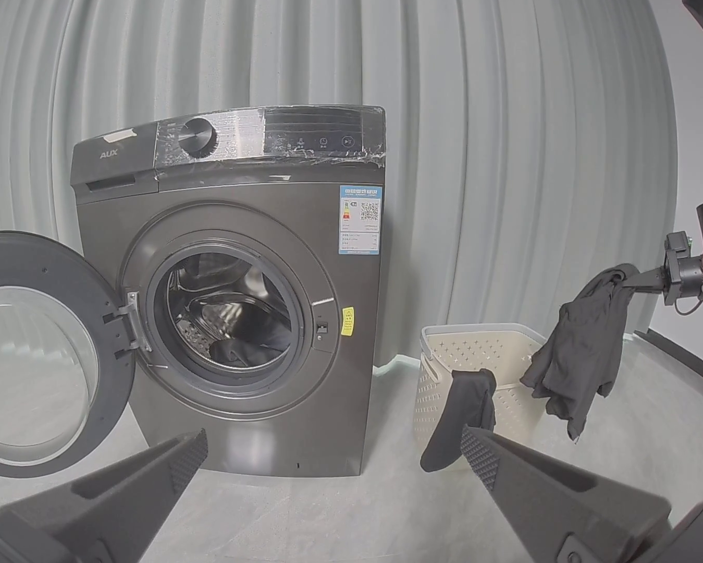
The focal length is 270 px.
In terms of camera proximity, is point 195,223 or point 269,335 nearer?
point 195,223

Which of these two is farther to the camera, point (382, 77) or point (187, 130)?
point (382, 77)

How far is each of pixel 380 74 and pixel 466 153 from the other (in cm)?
43.4

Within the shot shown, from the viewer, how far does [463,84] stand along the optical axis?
2.774 ft

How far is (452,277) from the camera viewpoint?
1077 mm

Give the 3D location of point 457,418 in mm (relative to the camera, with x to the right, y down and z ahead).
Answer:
(237, 296, 533)

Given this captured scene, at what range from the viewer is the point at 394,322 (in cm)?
110.3

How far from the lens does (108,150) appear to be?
1.145ft

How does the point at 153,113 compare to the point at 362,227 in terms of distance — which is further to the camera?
the point at 153,113

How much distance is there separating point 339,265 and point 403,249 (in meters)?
0.631

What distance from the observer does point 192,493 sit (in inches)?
20.21

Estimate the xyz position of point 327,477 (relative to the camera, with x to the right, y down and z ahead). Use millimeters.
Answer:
(-58, 531, 626)

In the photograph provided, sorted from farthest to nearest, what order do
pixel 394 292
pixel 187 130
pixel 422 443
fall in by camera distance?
pixel 394 292 > pixel 422 443 > pixel 187 130

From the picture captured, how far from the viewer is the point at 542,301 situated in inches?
46.36

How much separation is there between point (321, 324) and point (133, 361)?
407 millimetres

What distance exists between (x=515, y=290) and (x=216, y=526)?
4.506 ft

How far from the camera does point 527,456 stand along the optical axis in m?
0.068

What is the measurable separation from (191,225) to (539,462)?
515 mm

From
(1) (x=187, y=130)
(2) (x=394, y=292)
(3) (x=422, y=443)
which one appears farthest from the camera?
(2) (x=394, y=292)

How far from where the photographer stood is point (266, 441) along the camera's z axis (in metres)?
0.557

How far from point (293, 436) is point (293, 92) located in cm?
105.7

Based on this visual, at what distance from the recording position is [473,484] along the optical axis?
0.604 m

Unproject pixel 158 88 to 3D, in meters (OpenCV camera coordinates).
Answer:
(-0.697, -0.732, 0.732)
